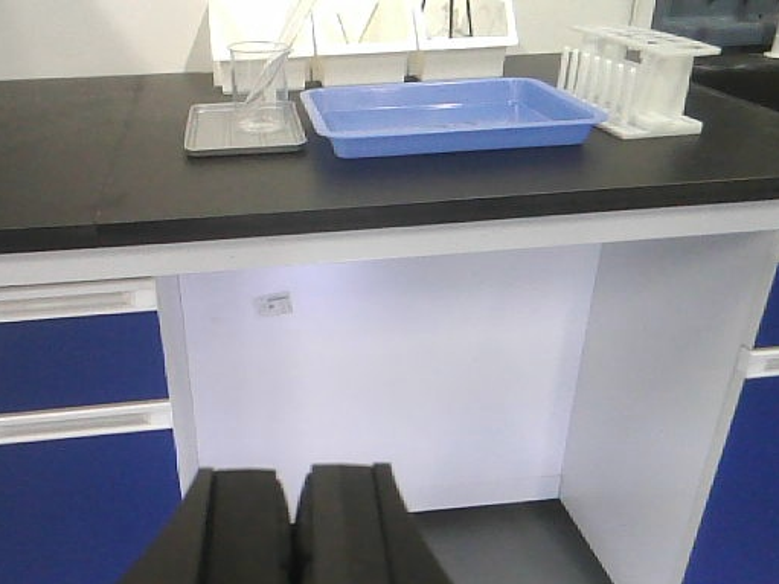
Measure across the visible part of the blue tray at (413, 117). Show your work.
True size ~ 32.5 cm
Endpoints: (313, 124), (593, 107)
Size in the image = sqrt((593 - 313)**2 + (124 - 107)**2) = 281 px
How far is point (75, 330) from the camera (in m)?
0.76
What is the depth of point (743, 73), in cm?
122.4
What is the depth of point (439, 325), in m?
1.21
